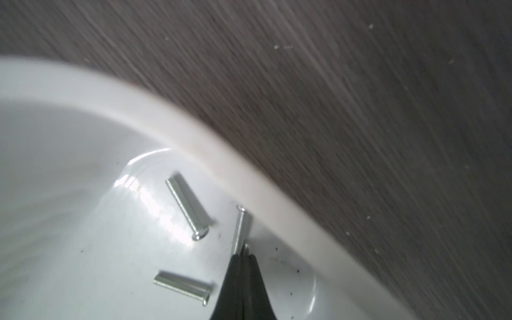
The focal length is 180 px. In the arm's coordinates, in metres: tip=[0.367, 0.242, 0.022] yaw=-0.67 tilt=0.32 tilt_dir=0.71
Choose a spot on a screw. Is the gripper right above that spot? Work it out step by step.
Screw: at (200, 230)
Spot straight below the gripper: (248, 257)
Offset right in the picture ~ -0.025 m
Offset up in the picture ~ 0.017 m
Picture right, in the arm's axes = (cos(yaw), sin(yaw)) = (cos(-0.67), sin(-0.67)) = (0.784, -0.621)
Picture up, in the arm's axes = (-sin(yaw), cos(yaw)) = (0.621, 0.784)
Move = offset right * picture right + offset up * picture up = -0.025 * (0.784, -0.621) + 0.017 * (0.621, 0.784) = (-0.009, 0.029) m
Goal = tip + move = (0.367, 0.242) + (-0.009, 0.029) = (0.358, 0.271) m
Distance to move = sqrt((-0.009)**2 + 0.029**2) = 0.030 m
Lined up (within 0.02 m)? 0.030 >= 0.02, so no
